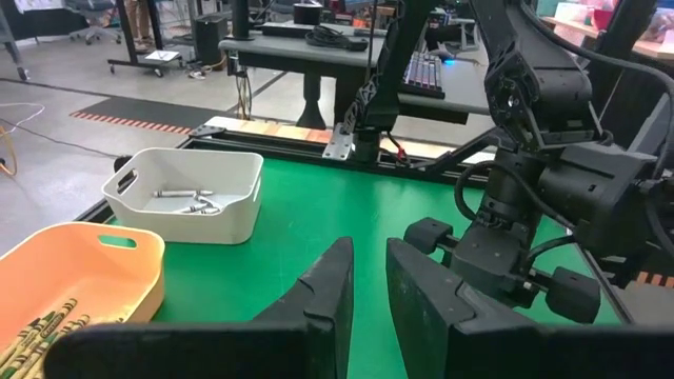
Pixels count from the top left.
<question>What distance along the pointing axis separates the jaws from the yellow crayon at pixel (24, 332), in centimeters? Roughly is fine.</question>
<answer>About 18 cm</answer>
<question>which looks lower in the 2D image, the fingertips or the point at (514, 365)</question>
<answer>The point at (514, 365)</answer>
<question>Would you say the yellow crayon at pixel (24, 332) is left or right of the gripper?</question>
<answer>Left</answer>
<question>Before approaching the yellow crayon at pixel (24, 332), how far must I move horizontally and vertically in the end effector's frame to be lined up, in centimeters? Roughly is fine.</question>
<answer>Left 33 cm; down 20 cm</answer>
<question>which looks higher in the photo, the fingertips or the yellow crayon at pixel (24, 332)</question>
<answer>The fingertips</answer>
